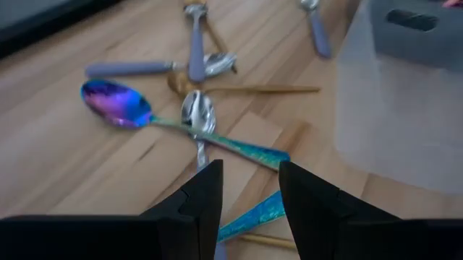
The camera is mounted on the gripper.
If this photo were mirrored left to right, would the iridescent spoon located at (114, 101) end up on the left half?
(a) no (b) yes

(a) no

If the photo is flipped horizontally, on which side of the silver spoon located at (219, 61) would the iridescent spoon located at (114, 101) appear: right or left?
(a) left (b) right

(b) right

